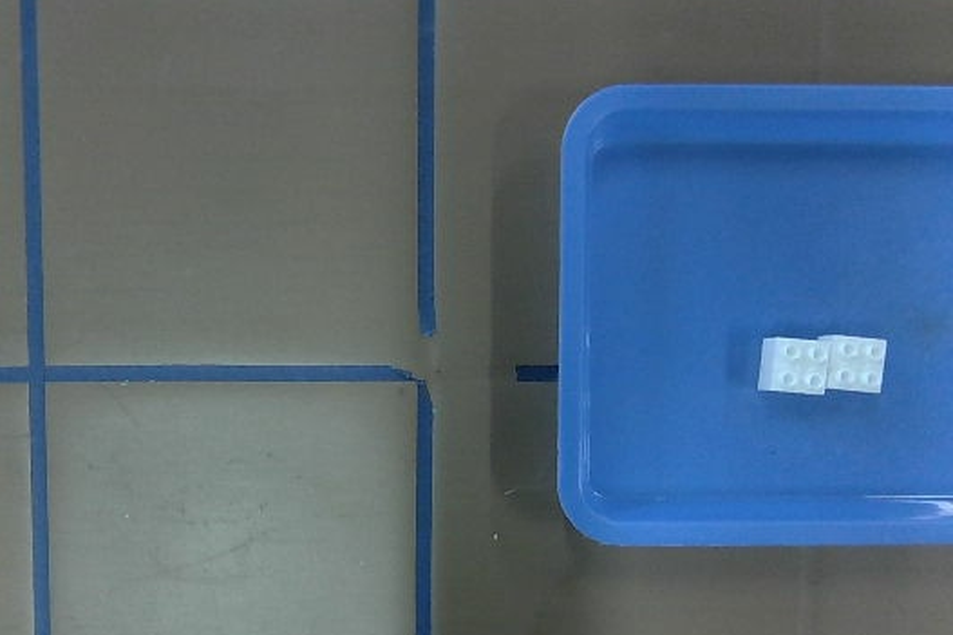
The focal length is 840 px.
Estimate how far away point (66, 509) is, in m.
0.521
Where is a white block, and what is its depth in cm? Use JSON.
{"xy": [794, 362], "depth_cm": 49.6}
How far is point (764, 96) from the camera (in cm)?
47.2
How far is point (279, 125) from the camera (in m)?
0.506
